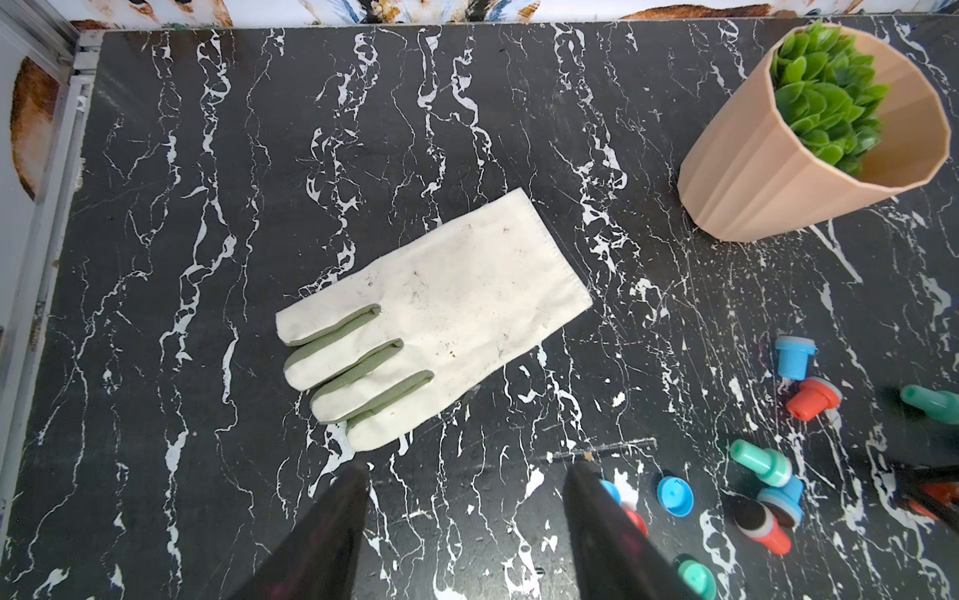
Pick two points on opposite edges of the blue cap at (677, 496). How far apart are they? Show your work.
Physical span: about 3.2 cm
Edge pixels: (657, 484), (693, 506)
Span in pixels = sqrt((693 - 657)^2 + (506 - 484)^2) = 42 px
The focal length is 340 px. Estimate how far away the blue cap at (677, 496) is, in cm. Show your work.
Distance from the camera = focal length * physical span / span in pixels = 340 * 3.2 / 42 = 25.9 cm
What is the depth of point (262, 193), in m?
0.320
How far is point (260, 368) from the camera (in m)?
0.279
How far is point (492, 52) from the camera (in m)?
0.386
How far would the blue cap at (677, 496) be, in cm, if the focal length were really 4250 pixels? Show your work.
Distance from the camera = focal length * physical span / span in pixels = 4250 * 3.2 / 42 = 323.8 cm
